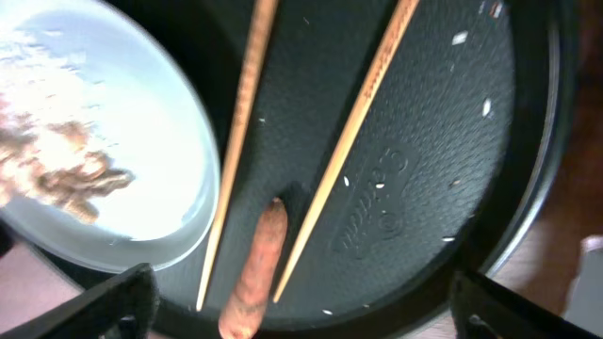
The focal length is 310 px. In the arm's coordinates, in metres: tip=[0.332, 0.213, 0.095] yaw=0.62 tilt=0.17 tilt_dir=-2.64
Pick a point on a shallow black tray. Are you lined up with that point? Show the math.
Shallow black tray: pixel (464, 164)
Spot straight below the gripper: (327, 162)
Error right in the picture ≈ 0.077 m
Error up in the picture ≈ 0.004 m
Picture right, in the arm's axes = (cos(yaw), sin(yaw)) = (cos(0.62), sin(0.62)) = (0.814, 0.581)
Picture up, in the arm's axes = (-sin(yaw), cos(yaw)) = (-0.581, 0.814)
Move = error right * picture right + error up * picture up = 0.077 * (0.814, 0.581) + 0.004 * (-0.581, 0.814) = (0.060, 0.048) m
New position = tip + move = (0.332, 0.213) + (0.060, 0.048) = (0.392, 0.261) m
Distance to move = sqrt(0.060^2 + 0.048^2) = 0.077 m
Lined up (within 0.02 m)? 0.077 >= 0.02, so no
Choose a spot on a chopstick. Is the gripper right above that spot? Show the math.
Chopstick: pixel (321, 197)
Spot straight below the gripper: (327, 162)
Error right in the picture ≈ -0.002 m
Error up in the picture ≈ -0.024 m
Picture right, in the arm's axes = (cos(yaw), sin(yaw)) = (cos(0.62), sin(0.62)) = (0.814, 0.581)
Picture up, in the arm's axes = (-sin(yaw), cos(yaw)) = (-0.581, 0.814)
Move = error right * picture right + error up * picture up = -0.002 * (0.814, 0.581) + (-0.024) * (-0.581, 0.814) = (0.012, -0.021) m
New position = tip + move = (0.332, 0.213) + (0.012, -0.021) = (0.344, 0.192) m
Distance to move = sqrt(0.012^2 + (-0.021)^2) = 0.024 m
Lined up (within 0.02 m)? 0.024 >= 0.02, so no
